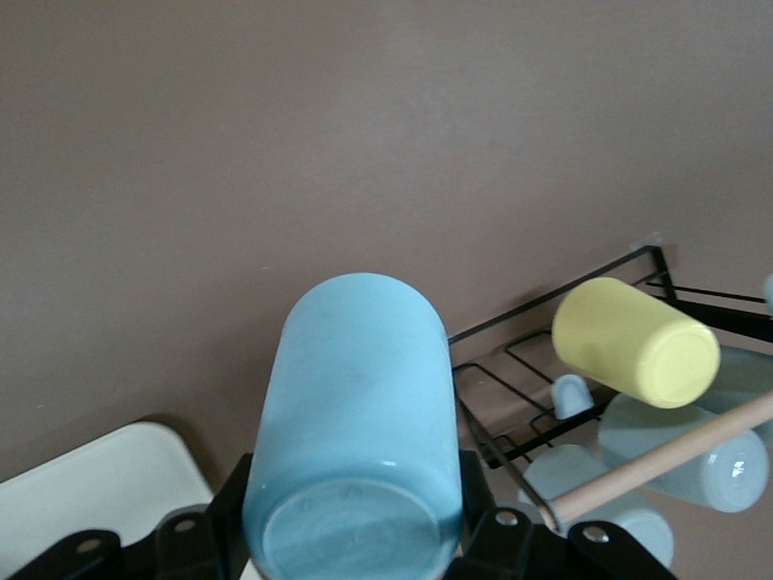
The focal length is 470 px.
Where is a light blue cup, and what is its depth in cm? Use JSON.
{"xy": [353, 498], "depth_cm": 11.3}
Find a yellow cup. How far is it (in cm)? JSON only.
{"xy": [623, 338], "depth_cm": 28.8}
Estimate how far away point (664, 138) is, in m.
0.42
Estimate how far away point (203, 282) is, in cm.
37.8
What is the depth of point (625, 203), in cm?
42.7
